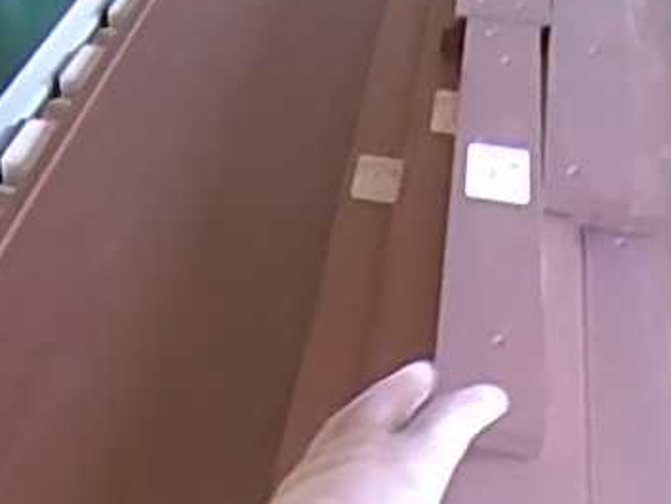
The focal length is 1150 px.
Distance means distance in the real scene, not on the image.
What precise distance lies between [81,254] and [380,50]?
1.200 ft

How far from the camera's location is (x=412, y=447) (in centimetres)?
52.9

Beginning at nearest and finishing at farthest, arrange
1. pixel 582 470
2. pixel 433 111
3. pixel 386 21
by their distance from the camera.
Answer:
1. pixel 582 470
2. pixel 433 111
3. pixel 386 21

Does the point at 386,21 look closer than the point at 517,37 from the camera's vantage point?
No

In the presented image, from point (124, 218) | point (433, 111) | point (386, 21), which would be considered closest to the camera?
point (433, 111)

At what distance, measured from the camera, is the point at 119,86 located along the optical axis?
120.9 cm

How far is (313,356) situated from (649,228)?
255 millimetres

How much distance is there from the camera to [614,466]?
2.196 feet

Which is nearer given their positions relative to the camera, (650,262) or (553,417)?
(553,417)

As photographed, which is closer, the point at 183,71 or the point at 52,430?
the point at 52,430

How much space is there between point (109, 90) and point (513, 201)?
557mm

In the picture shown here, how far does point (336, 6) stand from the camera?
4.190 feet

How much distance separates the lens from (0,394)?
0.822 metres

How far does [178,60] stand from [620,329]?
654 millimetres

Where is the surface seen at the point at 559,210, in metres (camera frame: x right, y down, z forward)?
(0.150, -0.029, 0.813)

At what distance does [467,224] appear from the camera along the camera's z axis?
0.772 meters

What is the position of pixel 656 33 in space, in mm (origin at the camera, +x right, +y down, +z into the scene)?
(365, -252, 1368)

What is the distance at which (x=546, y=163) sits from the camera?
83.2 cm

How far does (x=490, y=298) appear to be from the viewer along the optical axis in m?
0.717

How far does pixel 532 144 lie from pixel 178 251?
1.119 ft

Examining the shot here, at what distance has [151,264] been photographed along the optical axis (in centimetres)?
101.3

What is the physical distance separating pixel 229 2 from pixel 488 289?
0.714 m

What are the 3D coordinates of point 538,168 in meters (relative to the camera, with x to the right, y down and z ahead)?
(0.140, -0.059, 0.827)
